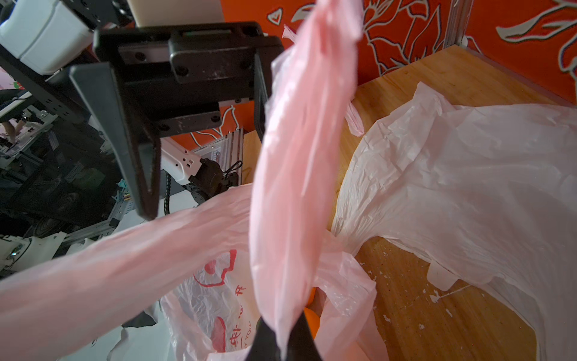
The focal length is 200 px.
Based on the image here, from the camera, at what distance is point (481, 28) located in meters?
0.54

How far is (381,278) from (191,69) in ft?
1.27

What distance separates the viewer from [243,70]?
0.14 m

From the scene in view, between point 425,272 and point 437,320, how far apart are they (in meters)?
0.06

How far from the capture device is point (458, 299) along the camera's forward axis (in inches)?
11.64

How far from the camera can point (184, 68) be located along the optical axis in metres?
0.12

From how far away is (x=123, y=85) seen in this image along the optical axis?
113 millimetres

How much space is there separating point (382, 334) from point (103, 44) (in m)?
0.43

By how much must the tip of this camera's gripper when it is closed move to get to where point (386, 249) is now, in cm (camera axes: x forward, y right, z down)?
(27.2, 18.9, 7.4)

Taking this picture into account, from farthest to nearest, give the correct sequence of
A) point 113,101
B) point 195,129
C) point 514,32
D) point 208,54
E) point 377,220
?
point 514,32 > point 377,220 > point 195,129 > point 208,54 > point 113,101

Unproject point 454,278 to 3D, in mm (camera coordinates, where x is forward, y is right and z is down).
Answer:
(310, 264, 147)

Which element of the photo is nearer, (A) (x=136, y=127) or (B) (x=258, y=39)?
(A) (x=136, y=127)

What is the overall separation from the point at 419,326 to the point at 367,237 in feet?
0.45

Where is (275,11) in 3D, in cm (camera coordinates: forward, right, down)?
(54.1, -1.9, -41.0)

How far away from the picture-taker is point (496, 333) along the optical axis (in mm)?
265

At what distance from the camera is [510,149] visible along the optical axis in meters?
0.34

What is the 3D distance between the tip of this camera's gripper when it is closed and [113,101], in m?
0.12

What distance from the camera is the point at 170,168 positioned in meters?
0.43

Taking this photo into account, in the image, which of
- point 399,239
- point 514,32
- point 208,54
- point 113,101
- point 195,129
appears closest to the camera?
point 113,101

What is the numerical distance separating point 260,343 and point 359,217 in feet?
1.22

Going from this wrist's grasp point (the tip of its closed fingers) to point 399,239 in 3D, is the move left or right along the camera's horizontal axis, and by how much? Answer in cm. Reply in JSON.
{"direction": "right", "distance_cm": 21.2}

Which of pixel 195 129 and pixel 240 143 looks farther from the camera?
pixel 240 143

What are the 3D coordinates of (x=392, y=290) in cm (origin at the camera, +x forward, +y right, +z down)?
(33.0, 18.0, 17.4)

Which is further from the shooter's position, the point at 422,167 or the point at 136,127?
the point at 422,167

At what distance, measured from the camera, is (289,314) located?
7.0cm

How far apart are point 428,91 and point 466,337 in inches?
15.42

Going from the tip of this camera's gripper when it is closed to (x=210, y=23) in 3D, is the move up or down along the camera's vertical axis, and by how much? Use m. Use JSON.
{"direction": "up", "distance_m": 0.146}
